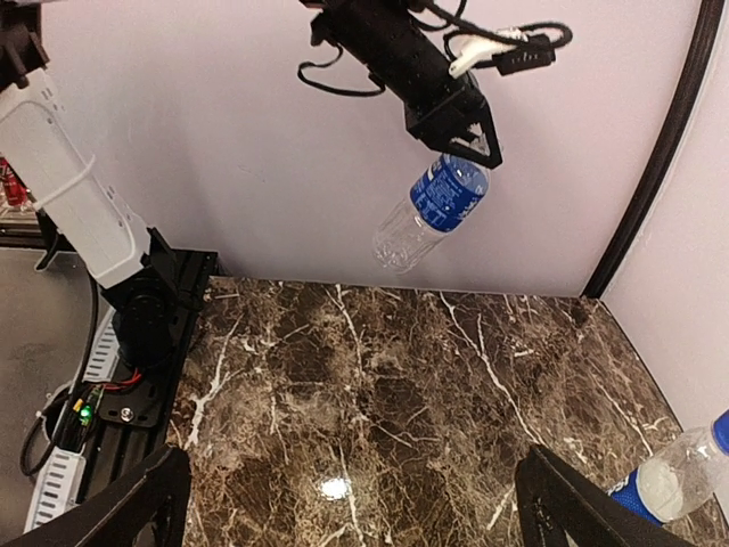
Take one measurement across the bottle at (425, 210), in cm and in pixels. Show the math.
Physical span ≈ 5.8 cm
Edges: (409, 195), (449, 232)
Apparent span = sqrt((449 - 409)^2 + (232 - 195)^2) = 54 px
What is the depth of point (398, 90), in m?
0.300
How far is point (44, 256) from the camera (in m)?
0.501
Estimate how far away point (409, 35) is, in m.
0.263
